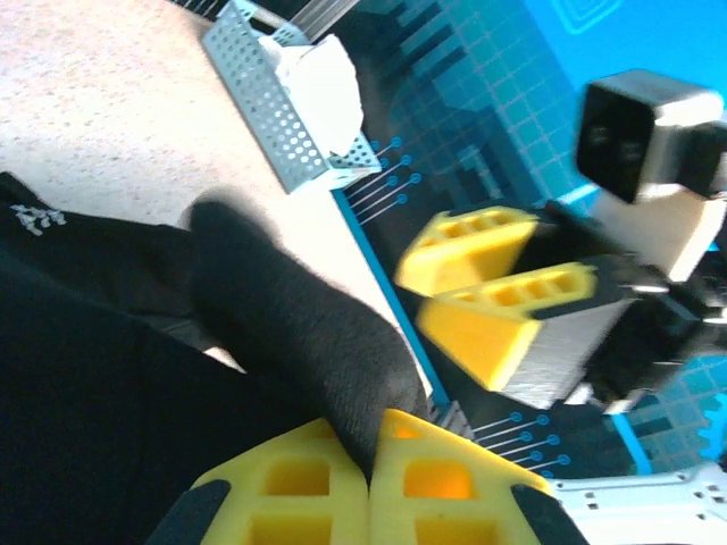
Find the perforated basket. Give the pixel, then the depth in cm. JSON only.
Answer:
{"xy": [267, 108], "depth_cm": 62.6}

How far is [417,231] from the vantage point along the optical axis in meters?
0.784

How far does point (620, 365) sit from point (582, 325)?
0.041 m

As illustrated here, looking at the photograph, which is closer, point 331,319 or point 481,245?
point 331,319

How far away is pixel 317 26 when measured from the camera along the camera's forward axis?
0.793 meters

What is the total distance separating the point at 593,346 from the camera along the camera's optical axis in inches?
6.45

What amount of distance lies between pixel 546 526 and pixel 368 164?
2.514ft

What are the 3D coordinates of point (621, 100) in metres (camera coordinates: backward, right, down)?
(-0.161, 0.095, -0.063)

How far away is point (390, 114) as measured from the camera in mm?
778

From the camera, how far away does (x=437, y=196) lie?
2.491 ft

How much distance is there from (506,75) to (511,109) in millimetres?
53

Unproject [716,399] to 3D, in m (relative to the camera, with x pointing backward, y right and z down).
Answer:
(-0.625, 0.504, 0.182)

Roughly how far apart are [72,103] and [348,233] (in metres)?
0.436

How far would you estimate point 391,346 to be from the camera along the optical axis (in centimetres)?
8.6

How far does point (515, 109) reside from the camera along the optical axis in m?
0.689

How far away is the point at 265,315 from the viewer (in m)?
0.086

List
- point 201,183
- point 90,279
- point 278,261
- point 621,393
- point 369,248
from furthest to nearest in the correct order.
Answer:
1. point 369,248
2. point 201,183
3. point 90,279
4. point 621,393
5. point 278,261
